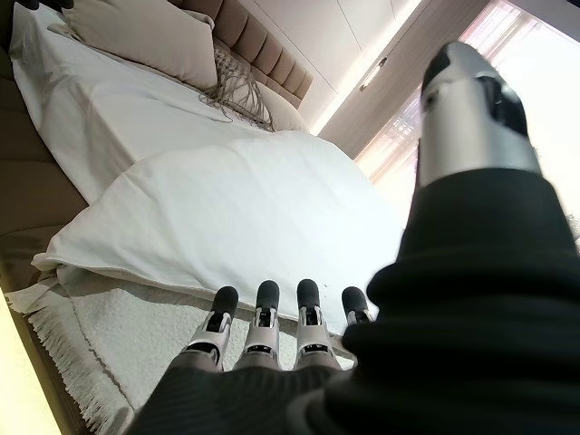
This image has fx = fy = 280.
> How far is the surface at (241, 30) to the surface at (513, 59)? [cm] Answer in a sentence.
The segment joining the surface at (241, 30) and the surface at (513, 59) has a length of 240 cm.
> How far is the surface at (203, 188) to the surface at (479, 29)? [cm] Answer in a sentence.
The segment joining the surface at (203, 188) and the surface at (479, 29) has a length of 318 cm.
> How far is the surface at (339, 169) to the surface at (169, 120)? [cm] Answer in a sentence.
The segment joining the surface at (339, 169) and the surface at (169, 120) has a length of 55 cm.
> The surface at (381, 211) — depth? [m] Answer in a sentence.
The surface at (381, 211) has a depth from the camera of 0.93 m.
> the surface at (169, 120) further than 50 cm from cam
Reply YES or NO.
YES
